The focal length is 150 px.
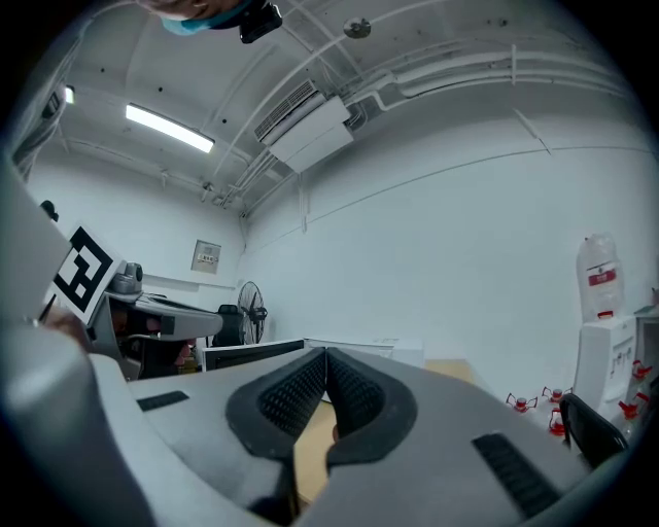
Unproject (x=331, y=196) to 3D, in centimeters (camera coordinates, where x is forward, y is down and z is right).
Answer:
(161.4, -78.4, 1.5)

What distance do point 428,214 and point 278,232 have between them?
1.824 m

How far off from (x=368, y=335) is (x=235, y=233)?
2840 mm

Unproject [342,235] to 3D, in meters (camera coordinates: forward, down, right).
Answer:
(1.419, -0.300, 0.118)

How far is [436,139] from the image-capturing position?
993mm

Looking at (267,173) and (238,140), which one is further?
(267,173)

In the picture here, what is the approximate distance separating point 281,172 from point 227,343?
2.754m

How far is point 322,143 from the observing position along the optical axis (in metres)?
1.396

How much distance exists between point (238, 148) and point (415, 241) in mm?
2418

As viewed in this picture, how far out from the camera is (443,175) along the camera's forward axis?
942mm

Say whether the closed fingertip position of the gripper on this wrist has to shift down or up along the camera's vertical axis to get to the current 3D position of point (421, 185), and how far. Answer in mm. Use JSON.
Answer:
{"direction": "up", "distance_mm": 700}

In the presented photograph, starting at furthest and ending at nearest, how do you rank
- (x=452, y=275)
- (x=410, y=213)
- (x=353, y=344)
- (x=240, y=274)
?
1. (x=240, y=274)
2. (x=410, y=213)
3. (x=452, y=275)
4. (x=353, y=344)

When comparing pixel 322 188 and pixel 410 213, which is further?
pixel 322 188

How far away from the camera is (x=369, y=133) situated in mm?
1466

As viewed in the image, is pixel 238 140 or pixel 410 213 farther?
pixel 238 140

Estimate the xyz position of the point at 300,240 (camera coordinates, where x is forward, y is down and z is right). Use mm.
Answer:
(1772, -316, -343)

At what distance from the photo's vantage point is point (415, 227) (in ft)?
3.380

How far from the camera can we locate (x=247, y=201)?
100.21 inches

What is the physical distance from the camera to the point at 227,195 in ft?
7.382

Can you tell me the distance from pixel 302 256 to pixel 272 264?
0.591 metres

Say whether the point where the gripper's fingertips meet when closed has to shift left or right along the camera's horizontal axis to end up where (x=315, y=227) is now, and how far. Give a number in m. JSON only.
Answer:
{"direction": "left", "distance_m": 0.146}

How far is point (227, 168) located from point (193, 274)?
1744 millimetres

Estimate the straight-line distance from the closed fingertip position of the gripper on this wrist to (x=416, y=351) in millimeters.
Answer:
358

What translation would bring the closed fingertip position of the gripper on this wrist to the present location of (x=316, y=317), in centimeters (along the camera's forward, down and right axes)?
(131.0, 41.6, -11.5)

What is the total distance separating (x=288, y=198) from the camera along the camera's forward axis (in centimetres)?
213.4

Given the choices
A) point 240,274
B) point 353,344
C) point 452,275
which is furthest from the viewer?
point 240,274

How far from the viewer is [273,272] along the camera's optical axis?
1.981 m
